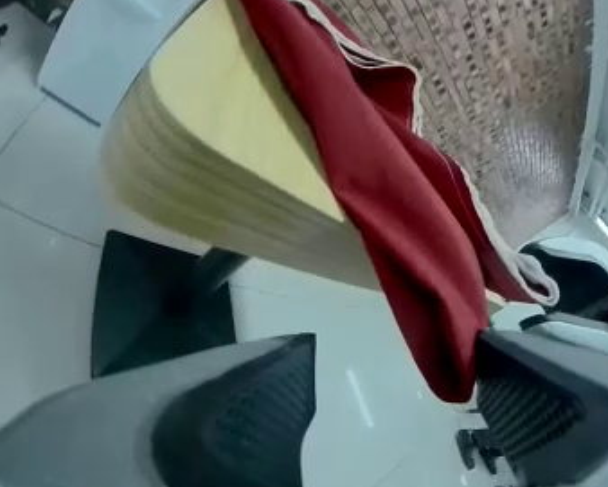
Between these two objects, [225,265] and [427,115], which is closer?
[225,265]

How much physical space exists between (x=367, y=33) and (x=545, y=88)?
5.124ft

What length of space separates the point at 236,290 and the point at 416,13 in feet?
4.805

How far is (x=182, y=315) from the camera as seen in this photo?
77.9 centimetres

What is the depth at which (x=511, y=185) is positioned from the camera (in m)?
2.279

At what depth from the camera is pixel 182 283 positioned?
705mm

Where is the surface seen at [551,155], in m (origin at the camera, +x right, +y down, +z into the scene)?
(2.554, -0.907, 1.970)

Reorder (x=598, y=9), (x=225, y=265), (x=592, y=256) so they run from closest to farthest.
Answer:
(x=592, y=256) → (x=225, y=265) → (x=598, y=9)

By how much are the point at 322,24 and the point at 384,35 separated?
1.141 metres

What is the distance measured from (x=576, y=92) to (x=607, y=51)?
1.551ft

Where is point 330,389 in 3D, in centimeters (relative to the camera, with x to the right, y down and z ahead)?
(7.8, 60.1, 109.3)

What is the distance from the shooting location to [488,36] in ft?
3.334

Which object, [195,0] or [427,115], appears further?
[427,115]

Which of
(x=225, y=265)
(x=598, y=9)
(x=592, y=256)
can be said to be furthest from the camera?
(x=598, y=9)

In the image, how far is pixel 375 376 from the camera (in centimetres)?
133.1

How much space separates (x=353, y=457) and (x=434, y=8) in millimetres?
2032

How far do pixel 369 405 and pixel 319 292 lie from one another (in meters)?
0.596

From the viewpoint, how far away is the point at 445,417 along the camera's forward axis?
1.507 metres

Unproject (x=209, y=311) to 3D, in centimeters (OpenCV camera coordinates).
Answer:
(-28.8, 20.5, 85.9)

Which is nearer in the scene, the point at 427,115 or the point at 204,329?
the point at 204,329

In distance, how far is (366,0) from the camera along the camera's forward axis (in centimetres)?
91.4

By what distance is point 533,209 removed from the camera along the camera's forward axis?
2.861 meters

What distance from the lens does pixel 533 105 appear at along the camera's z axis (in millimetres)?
1429
